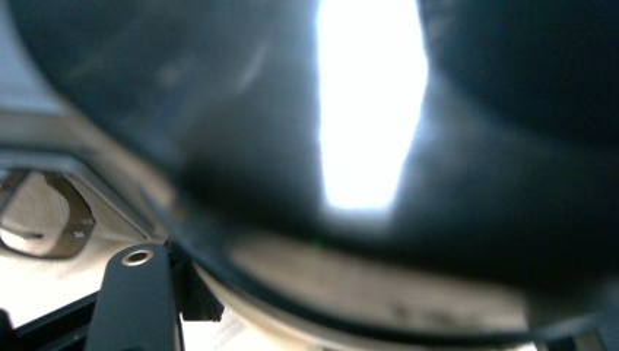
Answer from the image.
Is the separation between pixel (x=25, y=274) and the camera under 8.9 cm? -> No
Is the separation between pixel (x=78, y=280) and the camera under 34 cm? -> Yes
Give me the direct distance from pixel (x=78, y=280) to pixel (x=25, y=274). -> 3.5 cm
